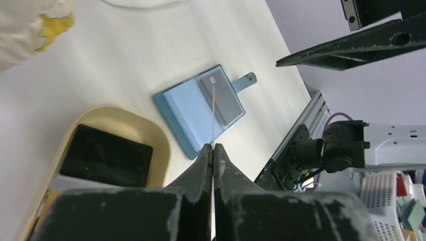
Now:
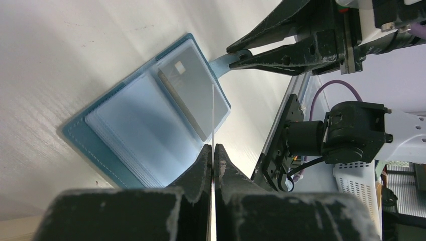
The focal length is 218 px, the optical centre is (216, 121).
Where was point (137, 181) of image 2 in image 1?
[181, 133]
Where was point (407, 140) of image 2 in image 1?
[381, 145]
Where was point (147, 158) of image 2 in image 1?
[189, 122]
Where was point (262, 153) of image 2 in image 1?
[271, 158]
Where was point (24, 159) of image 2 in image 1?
[135, 103]
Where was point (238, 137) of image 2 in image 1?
[251, 138]
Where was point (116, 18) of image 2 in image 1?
[182, 52]
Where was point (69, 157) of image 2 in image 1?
[151, 109]
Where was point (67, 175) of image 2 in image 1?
[149, 117]
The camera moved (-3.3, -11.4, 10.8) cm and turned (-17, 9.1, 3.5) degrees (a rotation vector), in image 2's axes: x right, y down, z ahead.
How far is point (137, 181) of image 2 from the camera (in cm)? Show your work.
Same point in image 1: (181, 133)
Lens distortion: small
Without the rotation = (181, 133) rotated by (17, -9.1, -3.5) degrees = (141, 70)
Shift in y = 70 - 181 = -111 px
Pixels from centre = 70 - 121 = -51 px
Depth = (focal length × move down - pixels from centre × move ahead) / shift = (218 × (-11.4) - (-51) × 10.8) / (-111) = (-2485.2 - (-550.8)) / (-111) = -1934.4 / (-111) = 17.4 cm
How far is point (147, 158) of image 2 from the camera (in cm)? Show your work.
Same point in image 1: (189, 122)
Lens distortion: small
Without the rotation = (189, 122) rotated by (17, -9.1, -3.5) degrees = (149, 57)
Shift in y = 57 - 158 = -101 px
Pixels from centre = 57 - 121 = -64 px
Depth = (focal length × move down - pixels from centre × move ahead) / shift = (218 × (-11.4) - (-64) × 10.8) / (-101) = (-2485.2 - (-691.2)) / (-101) = -1794 / (-101) = 17.8 cm
